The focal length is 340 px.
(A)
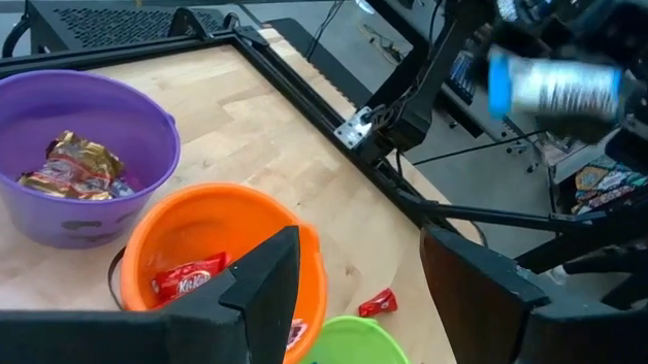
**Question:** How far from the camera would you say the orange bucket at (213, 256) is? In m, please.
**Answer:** 0.370

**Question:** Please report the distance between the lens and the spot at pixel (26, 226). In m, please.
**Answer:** 0.301

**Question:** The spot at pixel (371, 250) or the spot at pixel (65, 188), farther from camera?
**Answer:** spot at pixel (371, 250)

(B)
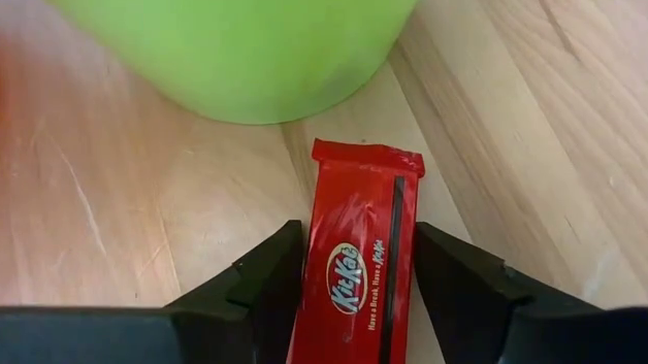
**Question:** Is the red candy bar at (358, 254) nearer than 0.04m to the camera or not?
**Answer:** No

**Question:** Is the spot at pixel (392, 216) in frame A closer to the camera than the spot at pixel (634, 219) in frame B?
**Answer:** No

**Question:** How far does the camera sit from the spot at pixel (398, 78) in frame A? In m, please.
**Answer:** 1.214

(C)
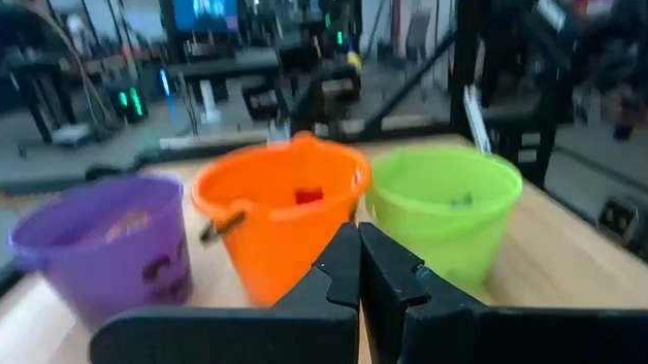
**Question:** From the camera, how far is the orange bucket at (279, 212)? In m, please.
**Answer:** 0.255

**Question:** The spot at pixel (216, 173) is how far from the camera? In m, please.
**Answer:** 0.351

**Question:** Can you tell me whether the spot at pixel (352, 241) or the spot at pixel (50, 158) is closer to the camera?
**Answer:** spot at pixel (352, 241)

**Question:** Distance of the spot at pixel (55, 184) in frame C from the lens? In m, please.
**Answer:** 2.787

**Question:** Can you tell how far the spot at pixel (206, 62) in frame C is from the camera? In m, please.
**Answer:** 1.423

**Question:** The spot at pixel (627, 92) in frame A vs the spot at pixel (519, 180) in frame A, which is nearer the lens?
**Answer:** spot at pixel (627, 92) in frame A

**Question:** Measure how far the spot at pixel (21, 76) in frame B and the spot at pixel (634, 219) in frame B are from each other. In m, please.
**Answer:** 0.214

